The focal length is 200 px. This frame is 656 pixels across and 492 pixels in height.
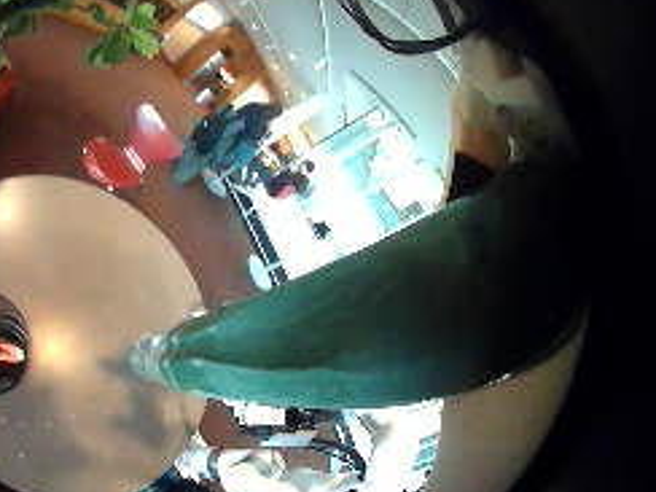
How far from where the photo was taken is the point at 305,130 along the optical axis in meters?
5.377

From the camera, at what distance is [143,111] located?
0.803m

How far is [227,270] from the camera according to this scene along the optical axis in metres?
2.201

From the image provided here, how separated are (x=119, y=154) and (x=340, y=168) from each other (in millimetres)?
4104

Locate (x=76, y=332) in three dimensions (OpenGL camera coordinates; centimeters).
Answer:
(-49.7, -19.4, -16.7)

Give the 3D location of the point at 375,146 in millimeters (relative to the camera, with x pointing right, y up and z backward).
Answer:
(1170, 2134, -4463)

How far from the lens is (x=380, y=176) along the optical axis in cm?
439.3

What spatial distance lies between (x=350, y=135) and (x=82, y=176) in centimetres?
459.7

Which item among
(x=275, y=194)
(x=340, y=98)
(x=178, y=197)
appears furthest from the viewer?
(x=340, y=98)

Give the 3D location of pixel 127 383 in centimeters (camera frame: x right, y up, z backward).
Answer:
(-41.7, -33.6, -23.8)

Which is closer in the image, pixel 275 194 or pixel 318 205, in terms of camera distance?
pixel 275 194

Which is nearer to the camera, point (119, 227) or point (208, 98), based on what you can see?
point (119, 227)

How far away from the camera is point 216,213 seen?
258.2cm

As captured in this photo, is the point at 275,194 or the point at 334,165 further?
the point at 334,165

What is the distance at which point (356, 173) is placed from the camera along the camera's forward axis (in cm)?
440.6

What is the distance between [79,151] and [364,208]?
4.563m

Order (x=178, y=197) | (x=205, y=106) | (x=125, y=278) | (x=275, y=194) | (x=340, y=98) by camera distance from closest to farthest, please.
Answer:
(x=125, y=278)
(x=178, y=197)
(x=275, y=194)
(x=340, y=98)
(x=205, y=106)

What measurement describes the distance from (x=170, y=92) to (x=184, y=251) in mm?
4423

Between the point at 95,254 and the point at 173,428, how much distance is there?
1.768 ft

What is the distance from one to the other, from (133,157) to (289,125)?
4.821 m

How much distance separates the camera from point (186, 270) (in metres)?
0.614

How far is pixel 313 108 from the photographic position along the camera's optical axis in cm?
478.8

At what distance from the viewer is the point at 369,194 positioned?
14.378 ft
